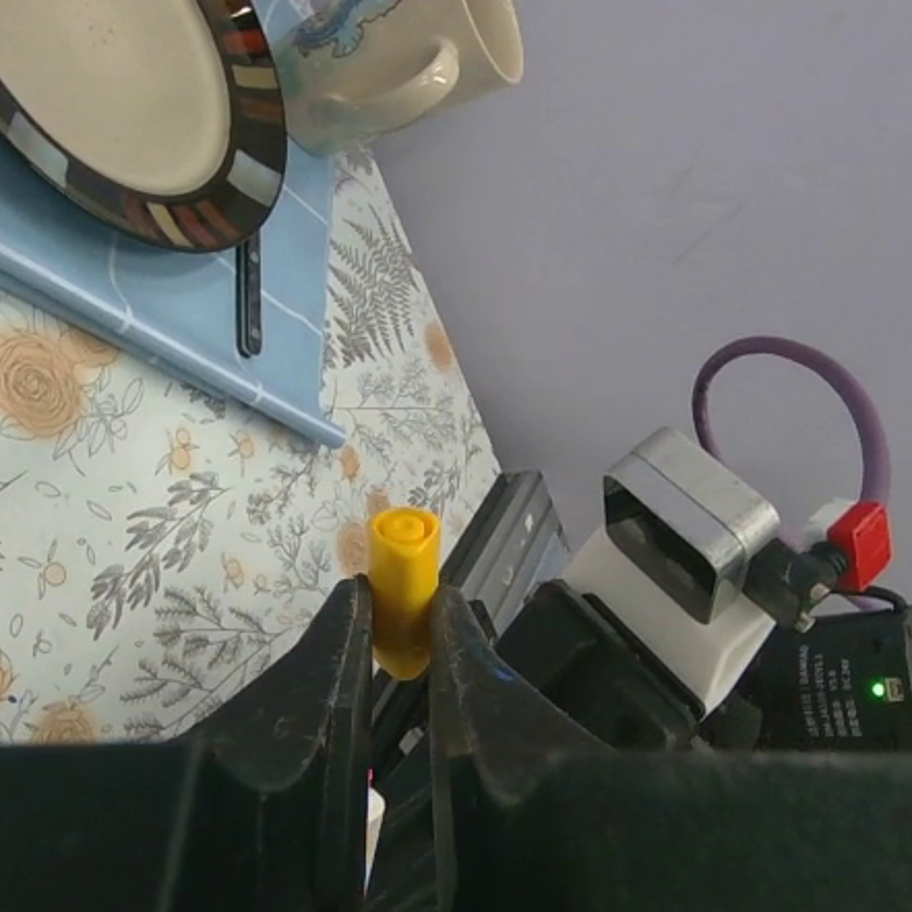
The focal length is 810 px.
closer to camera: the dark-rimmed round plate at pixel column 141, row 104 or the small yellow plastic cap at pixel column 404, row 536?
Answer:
the small yellow plastic cap
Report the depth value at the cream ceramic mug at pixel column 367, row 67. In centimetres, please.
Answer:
roughly 45.7 centimetres
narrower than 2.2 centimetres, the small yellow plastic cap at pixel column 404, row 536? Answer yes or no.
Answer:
yes
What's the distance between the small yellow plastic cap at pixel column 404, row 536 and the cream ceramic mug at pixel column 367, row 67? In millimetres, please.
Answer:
roughly 412 millimetres
